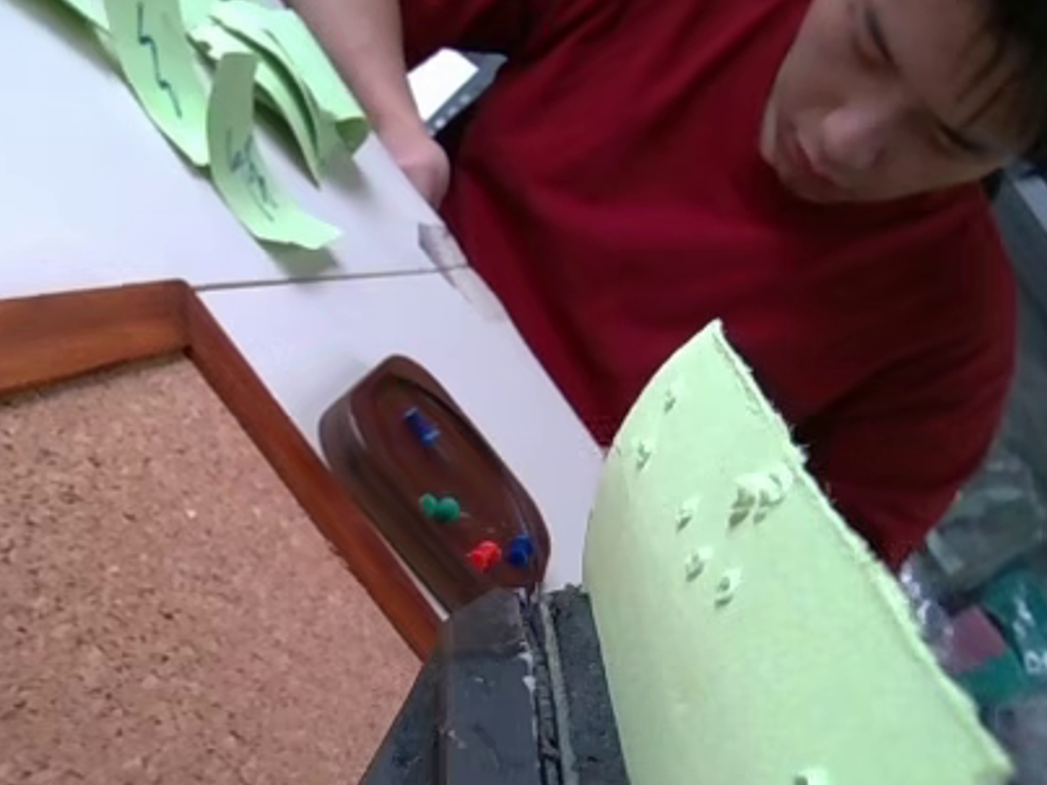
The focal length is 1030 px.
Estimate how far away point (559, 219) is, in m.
0.743
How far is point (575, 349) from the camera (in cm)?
75.8
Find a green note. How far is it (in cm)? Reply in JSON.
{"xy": [242, 183], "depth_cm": 37.2}
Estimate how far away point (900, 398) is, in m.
0.789
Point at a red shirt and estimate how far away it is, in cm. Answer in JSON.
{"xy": [619, 209], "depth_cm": 73.8}
